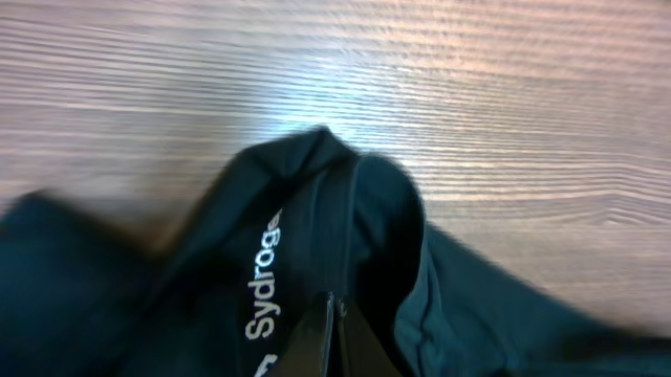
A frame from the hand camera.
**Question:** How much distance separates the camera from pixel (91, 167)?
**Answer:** roughly 165 millimeters

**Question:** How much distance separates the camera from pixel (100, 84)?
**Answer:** roughly 164 millimeters

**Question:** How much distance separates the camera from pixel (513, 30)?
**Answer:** roughly 224 millimeters

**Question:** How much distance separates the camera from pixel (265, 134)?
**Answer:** roughly 186 millimeters

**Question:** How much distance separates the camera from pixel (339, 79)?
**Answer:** roughly 195 millimeters

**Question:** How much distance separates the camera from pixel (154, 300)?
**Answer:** roughly 171 millimeters

